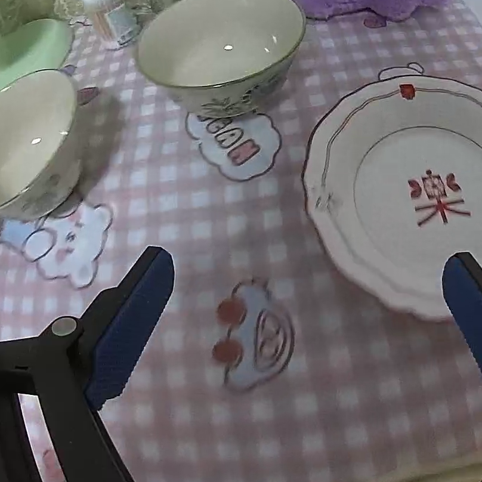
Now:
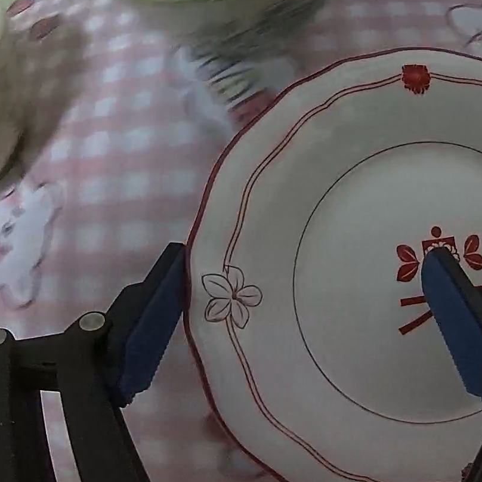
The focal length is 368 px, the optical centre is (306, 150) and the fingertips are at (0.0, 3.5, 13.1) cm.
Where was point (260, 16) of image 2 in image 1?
[245, 92]
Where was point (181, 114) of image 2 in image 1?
[197, 156]
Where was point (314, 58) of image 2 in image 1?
[280, 117]
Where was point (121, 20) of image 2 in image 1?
[147, 93]
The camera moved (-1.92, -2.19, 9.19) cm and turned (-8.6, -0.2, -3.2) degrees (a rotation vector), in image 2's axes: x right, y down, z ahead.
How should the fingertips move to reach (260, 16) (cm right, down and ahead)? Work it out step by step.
Same point in image 1: (245, 92)
Lens distortion: too large to triangulate
Depth ≈ 12.9 cm
Right of the camera ≈ -1.7 cm
Down from the camera ≈ -5.0 cm
From the fingertips = (right, down, depth) − fingertips = (-1.7, -5.0, 12.9) − (0.0, 3.5, 13.1) = (-1.7, -8.5, -0.2) cm
Between the fingers? no
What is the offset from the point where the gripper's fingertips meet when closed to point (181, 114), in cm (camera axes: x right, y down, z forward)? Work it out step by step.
Same point in image 1: (197, 156)
Lens distortion: too large to triangulate
Depth ≈ 17.2 cm
Right of the camera ≈ -6.1 cm
Down from the camera ≈ -1.8 cm
From the fingertips = (right, down, depth) − fingertips = (-6.1, -1.8, 17.2) − (0.0, 3.5, 13.1) = (-6.1, -5.3, 4.1) cm
Between the fingers? no
